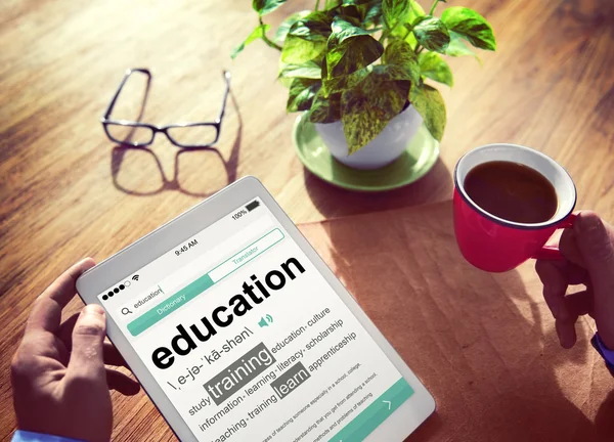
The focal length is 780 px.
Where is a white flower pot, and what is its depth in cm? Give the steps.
Position in the image: (376, 146)
Edges: (329, 149), (417, 131)
Size in pixels = sqrt((417 - 329)^2 + (149 - 131)^2) = 90 px
Actual size: about 7.9 cm
Depth = focal length * actual size / size in pixels = 780 * 7.9 / 90 = 68.5 cm
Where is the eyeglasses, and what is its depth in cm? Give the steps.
Position in the image: (170, 131)
Edges: (101, 122), (221, 126)
Size in pixels = sqrt((221 - 101)^2 + (126 - 122)^2) = 120 px
Actual size: about 11.9 cm
Depth = focal length * actual size / size in pixels = 780 * 11.9 / 120 = 77.3 cm
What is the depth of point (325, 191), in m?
0.725
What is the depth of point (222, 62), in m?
0.835
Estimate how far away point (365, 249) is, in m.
0.683
